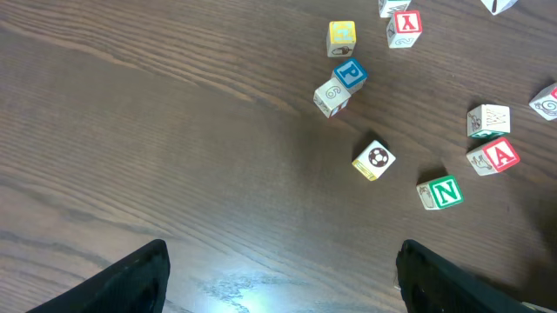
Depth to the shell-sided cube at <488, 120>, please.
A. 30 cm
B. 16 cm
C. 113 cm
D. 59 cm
A.
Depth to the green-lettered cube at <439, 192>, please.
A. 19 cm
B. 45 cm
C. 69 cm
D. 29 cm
D.
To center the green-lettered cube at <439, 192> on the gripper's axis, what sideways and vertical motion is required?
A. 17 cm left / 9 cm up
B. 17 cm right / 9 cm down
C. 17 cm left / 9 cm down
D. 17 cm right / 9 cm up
B.
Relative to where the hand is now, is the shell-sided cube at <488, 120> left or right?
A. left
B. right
B.
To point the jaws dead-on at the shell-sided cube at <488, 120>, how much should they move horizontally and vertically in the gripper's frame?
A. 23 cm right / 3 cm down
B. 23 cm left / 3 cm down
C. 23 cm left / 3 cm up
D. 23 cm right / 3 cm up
A.
